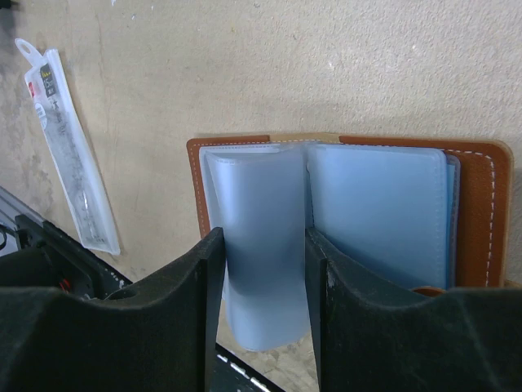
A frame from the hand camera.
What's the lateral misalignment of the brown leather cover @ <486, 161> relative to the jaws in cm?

7.4 cm to the right.

